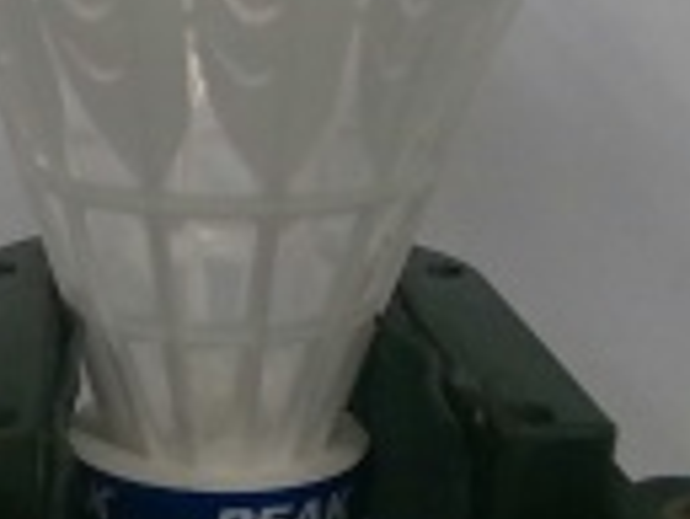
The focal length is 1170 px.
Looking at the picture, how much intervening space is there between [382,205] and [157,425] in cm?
2.3

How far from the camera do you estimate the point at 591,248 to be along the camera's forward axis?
170mm

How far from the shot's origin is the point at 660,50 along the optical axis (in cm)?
17.5

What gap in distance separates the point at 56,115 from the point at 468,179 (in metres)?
0.095

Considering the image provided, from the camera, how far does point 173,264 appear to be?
3.27 inches

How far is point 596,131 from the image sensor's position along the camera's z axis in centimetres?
17.2

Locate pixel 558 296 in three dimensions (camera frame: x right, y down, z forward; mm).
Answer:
(28, 5, 168)

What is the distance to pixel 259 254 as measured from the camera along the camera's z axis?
0.084 meters

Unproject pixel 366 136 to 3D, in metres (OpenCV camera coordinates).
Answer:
(0.001, -0.009, 0.082)

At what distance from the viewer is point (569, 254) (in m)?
0.169

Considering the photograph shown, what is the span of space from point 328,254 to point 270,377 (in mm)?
10

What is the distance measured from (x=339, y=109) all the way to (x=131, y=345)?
2.3 centimetres

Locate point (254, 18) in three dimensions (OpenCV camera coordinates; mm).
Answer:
(-6, -16, 76)

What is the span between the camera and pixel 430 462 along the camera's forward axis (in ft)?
0.271

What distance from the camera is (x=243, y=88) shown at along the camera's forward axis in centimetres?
7.8

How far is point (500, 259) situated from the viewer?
16.7cm

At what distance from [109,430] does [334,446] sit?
1.7 cm
